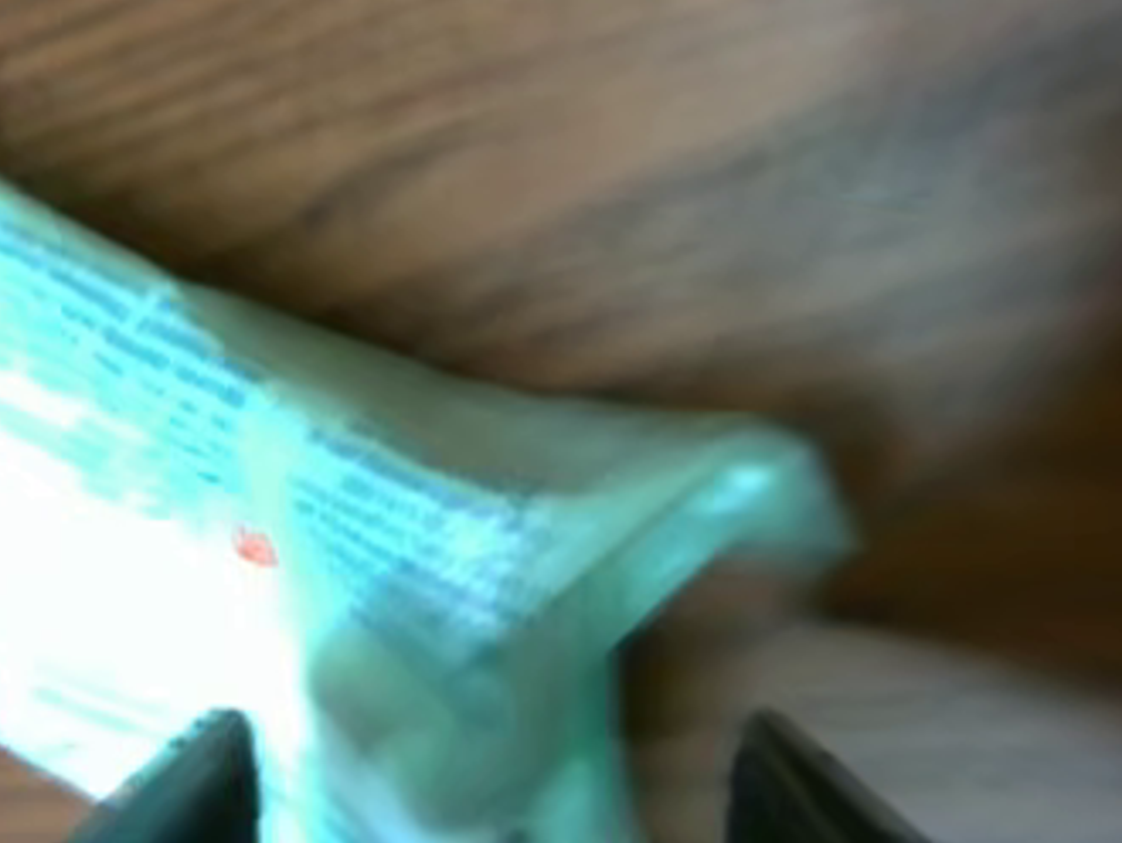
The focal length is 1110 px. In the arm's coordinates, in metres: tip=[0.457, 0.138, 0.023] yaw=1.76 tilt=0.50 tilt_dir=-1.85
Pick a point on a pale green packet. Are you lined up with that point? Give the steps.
Pale green packet: at (192, 511)
Spot straight below the gripper: (521, 728)
Gap right in the picture ≈ -0.034 m
Gap up in the picture ≈ 0.017 m
Picture right, in the arm's axes = (cos(yaw), sin(yaw)) = (cos(1.76), sin(1.76)) = (-0.188, 0.982)
Picture up, in the arm's axes = (-sin(yaw), cos(yaw)) = (-0.982, -0.188)
Move = gap right × picture right + gap up × picture up = -0.034 × (-0.188, 0.982) + 0.017 × (-0.982, -0.188) = (-0.010, -0.037) m
New position = tip + move = (0.457, 0.138) + (-0.010, -0.037) = (0.447, 0.101) m
Distance to move = √((-0.010)² + (-0.037)²) = 0.038 m
Lined up (within 0.02 m)? 0.038 ≥ 0.02, so no
